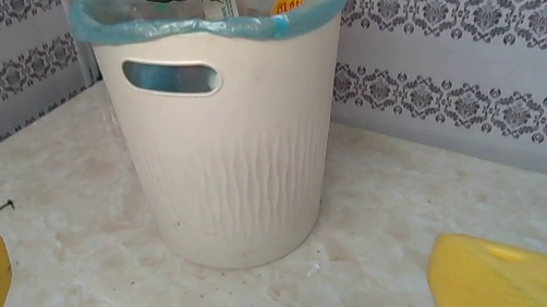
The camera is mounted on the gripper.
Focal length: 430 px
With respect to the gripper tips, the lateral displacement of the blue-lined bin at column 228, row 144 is 1.0 centimetres to the right.
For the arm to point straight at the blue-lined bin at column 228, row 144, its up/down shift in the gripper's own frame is 12.7 centimetres down.
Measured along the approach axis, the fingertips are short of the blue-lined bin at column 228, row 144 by 24.5 centimetres.
